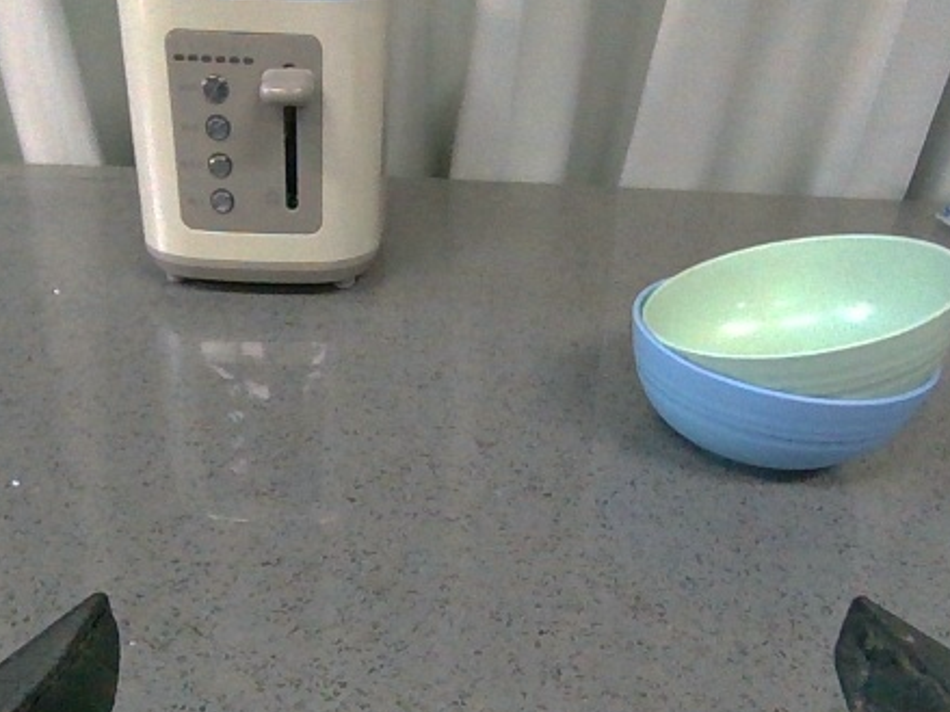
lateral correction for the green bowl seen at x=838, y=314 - Right
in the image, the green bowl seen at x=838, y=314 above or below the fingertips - Above
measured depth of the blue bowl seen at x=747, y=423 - 36 cm
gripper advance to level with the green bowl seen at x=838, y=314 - 33 cm
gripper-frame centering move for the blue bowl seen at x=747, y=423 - 14 cm right / 10 cm down
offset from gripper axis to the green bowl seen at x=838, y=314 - 22 cm right / 9 cm down
